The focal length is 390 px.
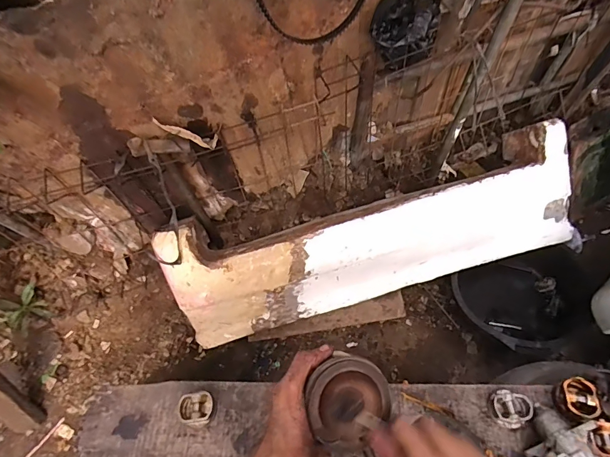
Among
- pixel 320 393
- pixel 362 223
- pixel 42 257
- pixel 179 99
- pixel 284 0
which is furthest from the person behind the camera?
pixel 42 257

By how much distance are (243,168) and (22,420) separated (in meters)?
1.092

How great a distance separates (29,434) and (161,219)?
802 millimetres

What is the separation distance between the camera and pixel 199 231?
4.173 feet

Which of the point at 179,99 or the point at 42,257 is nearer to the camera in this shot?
the point at 179,99

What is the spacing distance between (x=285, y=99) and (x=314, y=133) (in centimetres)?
21.7

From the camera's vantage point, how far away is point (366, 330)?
1383mm

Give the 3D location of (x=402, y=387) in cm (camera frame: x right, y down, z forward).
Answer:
(21.0, 34.2, 83.2)

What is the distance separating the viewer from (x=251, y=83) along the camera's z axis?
0.938m

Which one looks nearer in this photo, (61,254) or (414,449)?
(414,449)

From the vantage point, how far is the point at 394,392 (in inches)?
32.55

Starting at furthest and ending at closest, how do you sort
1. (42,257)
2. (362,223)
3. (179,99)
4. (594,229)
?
(594,229), (42,257), (362,223), (179,99)

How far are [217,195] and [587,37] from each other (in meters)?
1.329

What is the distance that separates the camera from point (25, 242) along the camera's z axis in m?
1.303

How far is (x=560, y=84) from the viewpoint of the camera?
1.433m

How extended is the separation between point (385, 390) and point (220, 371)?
1128mm

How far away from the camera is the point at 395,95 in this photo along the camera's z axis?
128.5 cm

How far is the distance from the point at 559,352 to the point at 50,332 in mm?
1730

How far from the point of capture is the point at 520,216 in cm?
129.5

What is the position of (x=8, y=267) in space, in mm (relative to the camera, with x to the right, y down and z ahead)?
(-983, 128, 1280)

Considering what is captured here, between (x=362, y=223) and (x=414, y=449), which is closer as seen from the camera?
(x=414, y=449)

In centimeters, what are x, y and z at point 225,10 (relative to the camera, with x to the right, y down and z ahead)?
(-15.5, -42.7, 75.4)

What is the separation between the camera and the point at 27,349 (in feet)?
4.405
